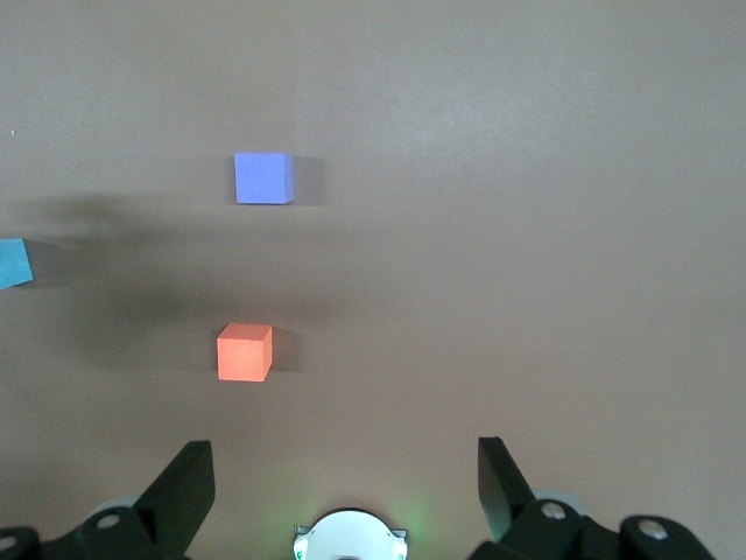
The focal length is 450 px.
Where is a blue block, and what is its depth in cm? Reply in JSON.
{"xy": [262, 174], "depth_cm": 53.6}
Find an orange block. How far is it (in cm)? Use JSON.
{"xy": [245, 344], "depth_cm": 60.1}
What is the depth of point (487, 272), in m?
0.631
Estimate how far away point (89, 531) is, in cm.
10.0
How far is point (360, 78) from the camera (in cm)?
56.4
